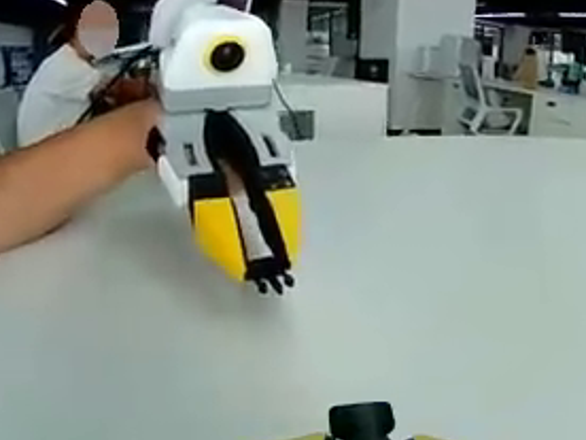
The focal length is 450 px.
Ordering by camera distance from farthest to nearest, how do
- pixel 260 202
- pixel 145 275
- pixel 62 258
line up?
pixel 62 258, pixel 145 275, pixel 260 202

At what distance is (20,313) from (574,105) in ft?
9.89

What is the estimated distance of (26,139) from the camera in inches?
58.54

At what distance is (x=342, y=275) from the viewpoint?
0.29 metres

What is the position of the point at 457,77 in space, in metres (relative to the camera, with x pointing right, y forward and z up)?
(1.414, 3.643, 1.287)

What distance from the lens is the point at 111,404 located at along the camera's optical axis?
0.18m

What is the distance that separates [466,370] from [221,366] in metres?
0.12

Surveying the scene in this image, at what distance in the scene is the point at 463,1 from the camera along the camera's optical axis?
448.7 cm

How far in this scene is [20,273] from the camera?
30.6cm

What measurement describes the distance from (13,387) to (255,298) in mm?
151

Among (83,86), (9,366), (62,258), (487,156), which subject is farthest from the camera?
(83,86)

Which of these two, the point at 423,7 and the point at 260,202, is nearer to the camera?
the point at 260,202

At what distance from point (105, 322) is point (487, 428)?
21.0 cm

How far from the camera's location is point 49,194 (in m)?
0.34

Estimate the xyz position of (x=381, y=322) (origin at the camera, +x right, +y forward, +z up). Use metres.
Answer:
(0.047, 0.234, -0.055)

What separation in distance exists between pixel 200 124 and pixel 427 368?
21.1 centimetres

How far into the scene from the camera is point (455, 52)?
12.324ft

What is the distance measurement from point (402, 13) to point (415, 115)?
117.0 centimetres

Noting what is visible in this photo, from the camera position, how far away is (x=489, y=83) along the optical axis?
339.2 cm

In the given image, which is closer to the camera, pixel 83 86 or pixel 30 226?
pixel 30 226

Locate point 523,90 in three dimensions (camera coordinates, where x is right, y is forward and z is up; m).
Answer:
(1.691, 2.953, 1.010)

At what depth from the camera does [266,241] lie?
0.852ft

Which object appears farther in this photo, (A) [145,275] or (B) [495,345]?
(A) [145,275]
